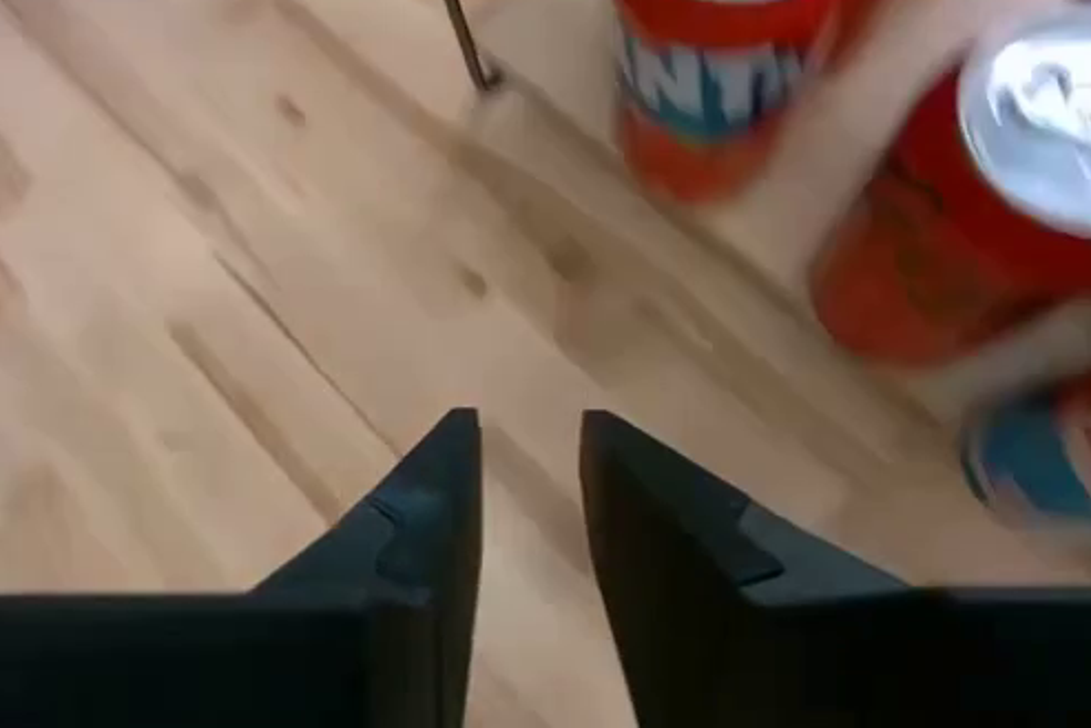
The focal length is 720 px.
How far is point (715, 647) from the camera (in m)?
0.063
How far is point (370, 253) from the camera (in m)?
0.357
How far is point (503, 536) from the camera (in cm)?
31.1
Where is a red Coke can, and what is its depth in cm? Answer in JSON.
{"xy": [1025, 200], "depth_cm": 14.8}
